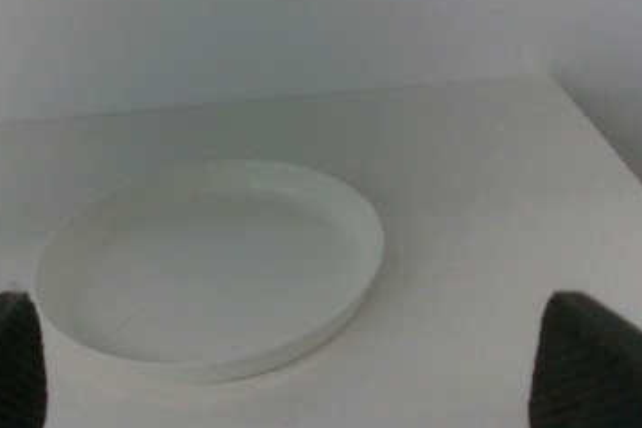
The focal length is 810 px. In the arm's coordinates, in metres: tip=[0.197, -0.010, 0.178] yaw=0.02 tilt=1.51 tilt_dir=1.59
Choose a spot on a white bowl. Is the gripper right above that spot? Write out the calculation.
White bowl: at (210, 264)
Spot straight below the gripper: below the picture
Offset right in the picture ~ -0.042 m
Offset up in the picture ~ 0.288 m
Picture right, in the arm's axes = (cos(yaw), sin(yaw)) = (cos(0.02), sin(0.02)) = (1.000, 0.020)
Picture up, in the arm's axes = (-sin(yaw), cos(yaw)) = (-0.020, 1.000)
Move = offset right * picture right + offset up * picture up = -0.042 * (1.000, 0.020) + 0.288 * (-0.020, 1.000) = (-0.048, 0.287) m
New position = tip + move = (0.197, -0.010) + (-0.048, 0.287) = (0.149, 0.277) m
Distance to move = sqrt((-0.048)**2 + 0.287**2) = 0.291 m
Lined up (within 0.02 m)? 0.291 >= 0.02, so no
